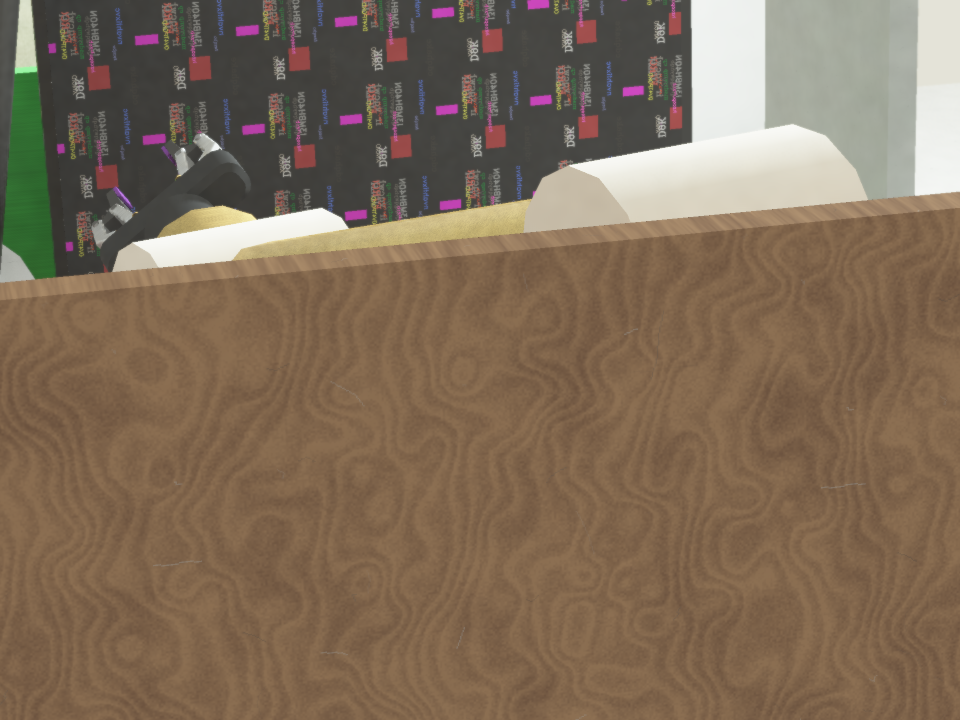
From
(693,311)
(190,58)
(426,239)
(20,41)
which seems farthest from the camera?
(20,41)

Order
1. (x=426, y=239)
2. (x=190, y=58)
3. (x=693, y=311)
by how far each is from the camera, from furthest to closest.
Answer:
1. (x=190, y=58)
2. (x=426, y=239)
3. (x=693, y=311)

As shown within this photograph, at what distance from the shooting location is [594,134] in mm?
2094

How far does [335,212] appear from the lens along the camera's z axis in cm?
205.5

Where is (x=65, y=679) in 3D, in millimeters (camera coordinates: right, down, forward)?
(-144, 111, 934)

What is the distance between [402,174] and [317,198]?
68mm

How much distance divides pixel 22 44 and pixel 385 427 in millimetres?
2303

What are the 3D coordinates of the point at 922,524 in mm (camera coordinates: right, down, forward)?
(162, 60, 988)

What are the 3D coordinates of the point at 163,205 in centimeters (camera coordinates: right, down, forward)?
(-18.4, -9.0, 156.5)

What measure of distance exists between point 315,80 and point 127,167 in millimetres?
155

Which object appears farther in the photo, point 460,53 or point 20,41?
point 20,41

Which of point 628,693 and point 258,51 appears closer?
point 628,693

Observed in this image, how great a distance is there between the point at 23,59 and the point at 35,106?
3.452 feet

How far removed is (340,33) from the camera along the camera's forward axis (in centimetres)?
201.3

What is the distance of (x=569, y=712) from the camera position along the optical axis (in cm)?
98.1

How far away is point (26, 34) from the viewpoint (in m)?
3.141

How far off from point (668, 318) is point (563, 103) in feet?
3.784

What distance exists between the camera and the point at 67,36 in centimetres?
195.7

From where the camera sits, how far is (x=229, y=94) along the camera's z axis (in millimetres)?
2004

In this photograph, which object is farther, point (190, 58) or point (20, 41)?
point (20, 41)

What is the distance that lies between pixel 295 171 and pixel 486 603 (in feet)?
3.641

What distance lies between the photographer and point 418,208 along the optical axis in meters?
2.073

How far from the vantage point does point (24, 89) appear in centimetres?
211.9
